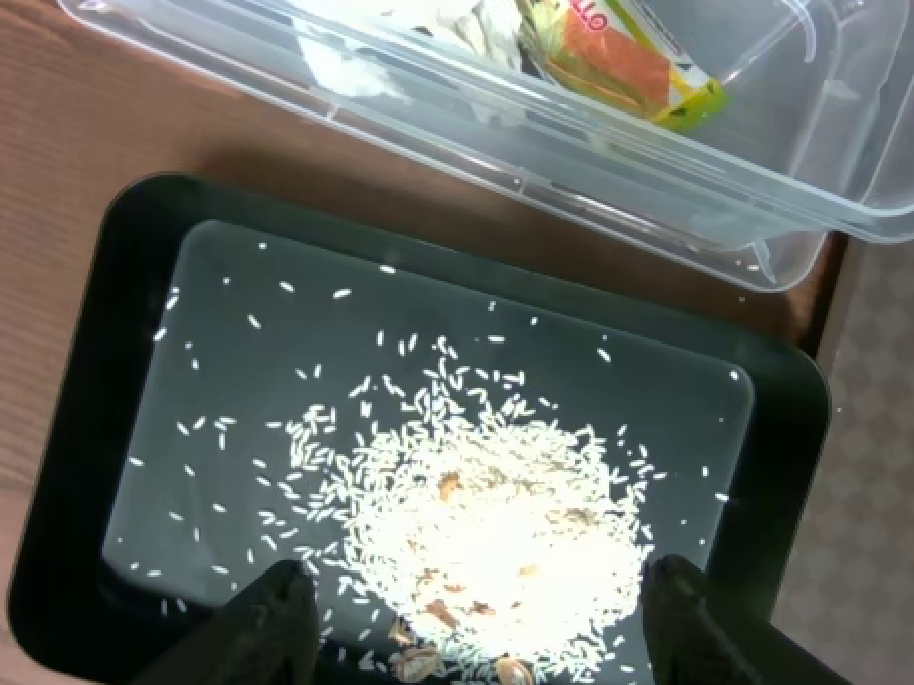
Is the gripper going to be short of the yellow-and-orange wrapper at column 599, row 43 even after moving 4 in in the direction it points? Yes
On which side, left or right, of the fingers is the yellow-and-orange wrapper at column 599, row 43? Right
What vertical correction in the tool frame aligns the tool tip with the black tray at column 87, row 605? 5.3 in down
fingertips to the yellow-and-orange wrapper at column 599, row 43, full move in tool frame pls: 2.0 in to the right, 2.9 in up, 8.3 in forward
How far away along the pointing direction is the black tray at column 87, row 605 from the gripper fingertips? 4.8 in
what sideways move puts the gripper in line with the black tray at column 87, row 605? 6.2 in to the left
